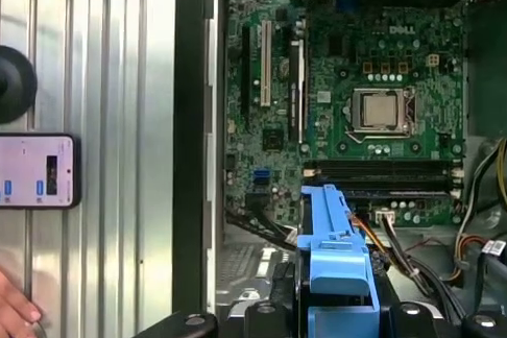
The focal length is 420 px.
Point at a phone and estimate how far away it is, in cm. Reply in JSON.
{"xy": [21, 170], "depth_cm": 42.6}
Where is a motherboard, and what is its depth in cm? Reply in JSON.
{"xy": [345, 98], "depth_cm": 42.4}
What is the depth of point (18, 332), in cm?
40.6
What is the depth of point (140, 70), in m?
0.44
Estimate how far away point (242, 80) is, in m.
0.42
